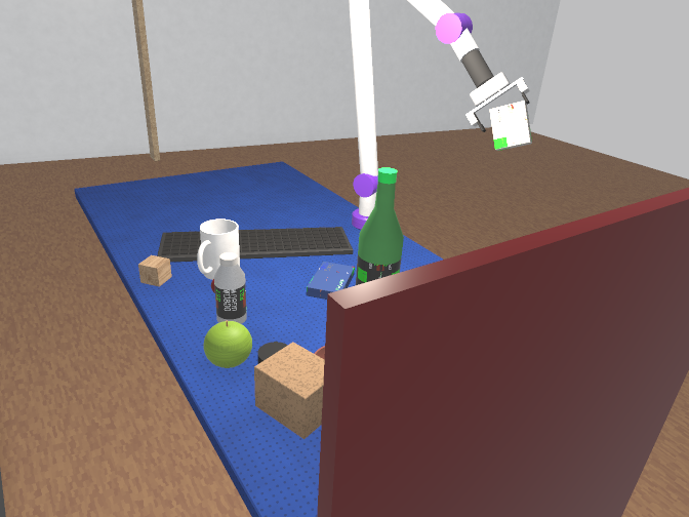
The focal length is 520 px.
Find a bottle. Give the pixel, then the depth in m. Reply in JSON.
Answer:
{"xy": [230, 289], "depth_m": 0.914}

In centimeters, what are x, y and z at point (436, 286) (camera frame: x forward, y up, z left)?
(35.9, -2.0, -6.3)

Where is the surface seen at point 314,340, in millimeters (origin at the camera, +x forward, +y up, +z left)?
(926, -145, 53)

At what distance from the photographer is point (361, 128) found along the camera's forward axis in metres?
1.256

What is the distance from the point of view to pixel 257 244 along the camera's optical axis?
1.214 m

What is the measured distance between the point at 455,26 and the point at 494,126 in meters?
0.224

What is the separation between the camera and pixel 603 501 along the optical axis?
0.857m

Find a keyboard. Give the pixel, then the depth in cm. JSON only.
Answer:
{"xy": [262, 243], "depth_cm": 121.4}

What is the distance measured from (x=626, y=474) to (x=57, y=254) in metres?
2.606

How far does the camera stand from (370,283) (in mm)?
347

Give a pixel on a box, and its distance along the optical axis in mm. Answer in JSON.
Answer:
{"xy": [511, 125], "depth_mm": 1066}

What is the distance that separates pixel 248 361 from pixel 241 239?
1.404 feet

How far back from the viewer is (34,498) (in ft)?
4.683

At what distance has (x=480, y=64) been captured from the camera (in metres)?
1.081

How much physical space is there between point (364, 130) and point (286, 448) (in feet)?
2.610

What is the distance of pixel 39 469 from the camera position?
150.9 cm

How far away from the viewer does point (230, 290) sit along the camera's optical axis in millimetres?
914

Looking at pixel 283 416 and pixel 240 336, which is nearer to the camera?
pixel 283 416

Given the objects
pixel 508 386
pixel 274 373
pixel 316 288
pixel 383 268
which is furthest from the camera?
pixel 316 288
